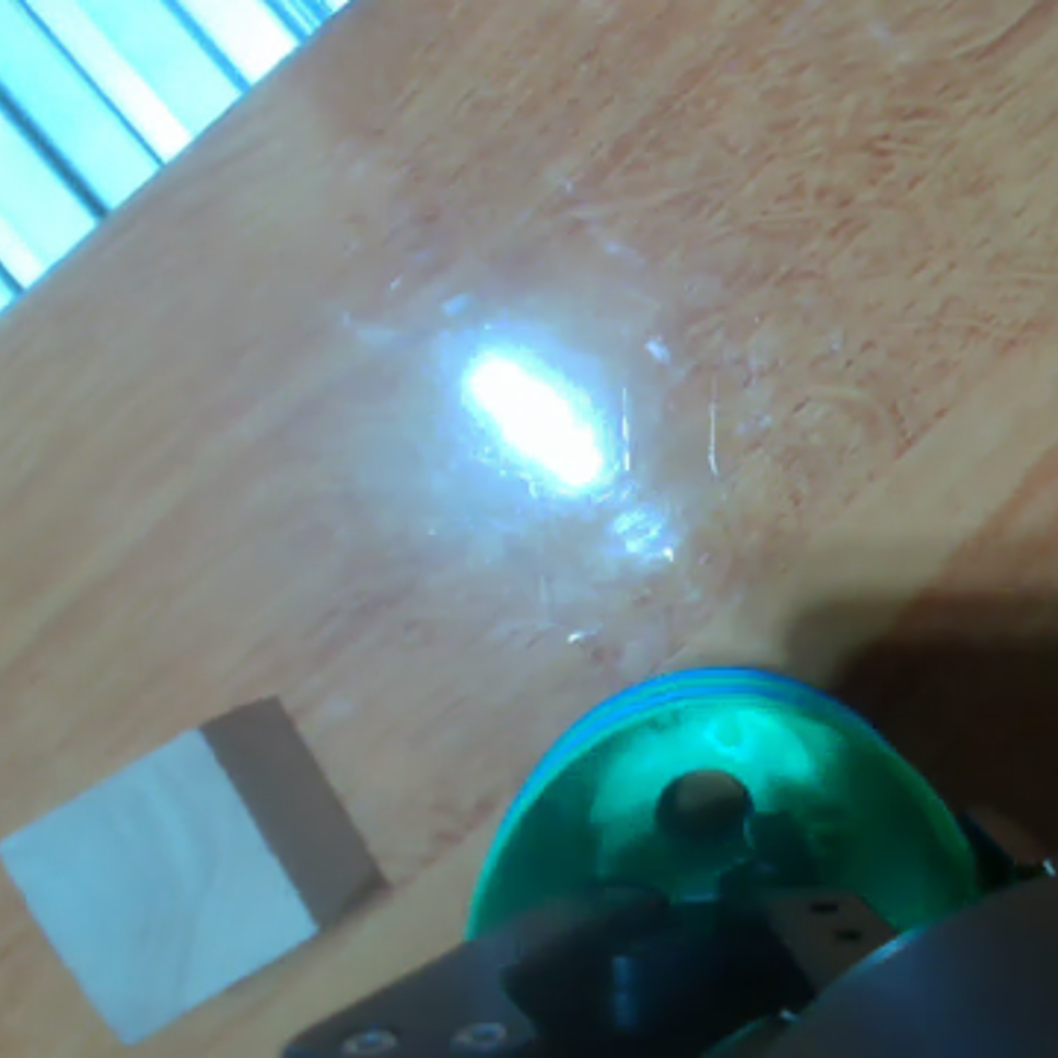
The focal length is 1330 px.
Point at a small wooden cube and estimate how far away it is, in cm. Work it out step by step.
Pixel: (198, 865)
Opposite edges: (130, 764), (253, 972)
Size in the image = sqrt((253 - 130)^2 + (972 - 764)^2) = 242 px
Actual size: about 4.8 cm
Depth = focal length * actual size / size in the image = 1330 * 4.8 / 242 = 26.4 cm
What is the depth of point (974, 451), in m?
0.317
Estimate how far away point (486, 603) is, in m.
0.317
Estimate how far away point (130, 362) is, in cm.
31.7
